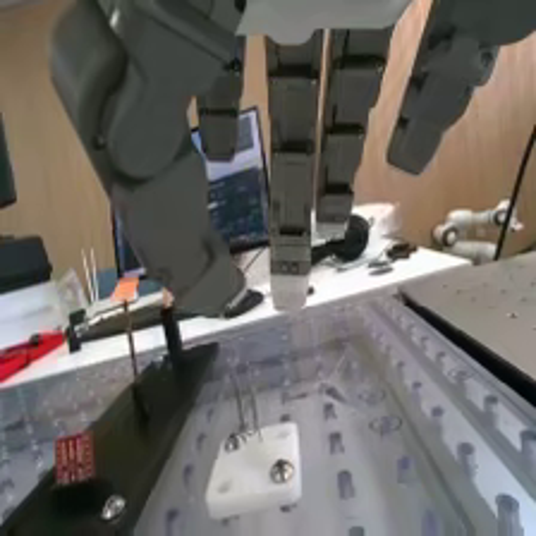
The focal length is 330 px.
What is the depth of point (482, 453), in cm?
12.9
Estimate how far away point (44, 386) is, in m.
0.358
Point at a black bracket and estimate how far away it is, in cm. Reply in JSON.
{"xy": [156, 412], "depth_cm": 21.2}
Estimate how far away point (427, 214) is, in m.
2.454
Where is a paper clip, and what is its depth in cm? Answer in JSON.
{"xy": [254, 410], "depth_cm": 20.2}
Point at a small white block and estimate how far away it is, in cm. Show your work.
Location: (250, 477)
Endpoints: (209, 479), (300, 461)
Span in pixels = sqrt((300 - 209)^2 + (479 - 461)^2) = 93 px
Actual span: about 4.0 cm
Distance = focal length * actual span / span in pixels = 330 * 4.0 / 93 = 14.2 cm
